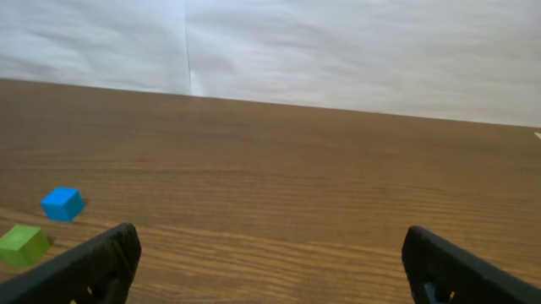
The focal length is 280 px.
To push the blue cube at (x=62, y=203) off the nearer of the photo's left and right edges, which side of it do I poke, right or left?
Right.
For the green cube at (x=25, y=245) to be deleted by the crop, which half of the frame should be trimmed off, left or right?
Left.
